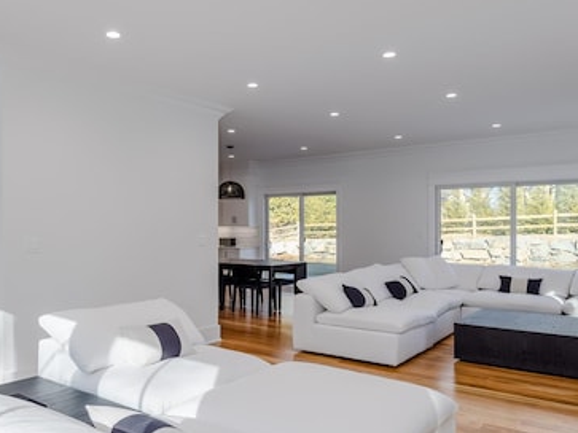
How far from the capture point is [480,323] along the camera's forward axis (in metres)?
4.98

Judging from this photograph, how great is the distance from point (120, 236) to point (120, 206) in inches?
10.9

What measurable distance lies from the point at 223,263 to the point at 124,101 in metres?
3.20

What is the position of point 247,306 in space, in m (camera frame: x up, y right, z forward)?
(-1.43, -0.67, 8.18)

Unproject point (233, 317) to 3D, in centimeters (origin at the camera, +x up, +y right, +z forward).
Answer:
(-142, -79, 719)

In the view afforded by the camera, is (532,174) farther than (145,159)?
Yes

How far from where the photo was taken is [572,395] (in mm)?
4054

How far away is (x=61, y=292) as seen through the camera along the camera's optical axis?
13.5 feet

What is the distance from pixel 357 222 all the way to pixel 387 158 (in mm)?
1233

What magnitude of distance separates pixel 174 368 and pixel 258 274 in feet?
15.1

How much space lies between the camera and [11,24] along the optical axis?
3.32 m

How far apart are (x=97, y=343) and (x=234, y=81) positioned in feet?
9.23

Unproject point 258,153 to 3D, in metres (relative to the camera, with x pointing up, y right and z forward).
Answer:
(1.13, -0.57, 9.37)

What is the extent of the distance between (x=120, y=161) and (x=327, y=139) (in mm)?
3969

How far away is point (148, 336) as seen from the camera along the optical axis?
296 centimetres

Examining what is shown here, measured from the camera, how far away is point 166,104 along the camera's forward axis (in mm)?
5142

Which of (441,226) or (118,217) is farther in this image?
(441,226)

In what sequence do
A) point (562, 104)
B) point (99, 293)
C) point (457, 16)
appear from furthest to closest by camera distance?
1. point (562, 104)
2. point (99, 293)
3. point (457, 16)

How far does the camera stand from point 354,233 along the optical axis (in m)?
9.46

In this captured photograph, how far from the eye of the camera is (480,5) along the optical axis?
3.28m

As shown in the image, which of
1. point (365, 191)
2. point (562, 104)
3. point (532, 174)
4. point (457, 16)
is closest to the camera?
point (457, 16)

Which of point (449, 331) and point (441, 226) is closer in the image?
point (449, 331)

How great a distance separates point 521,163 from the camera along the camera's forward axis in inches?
311
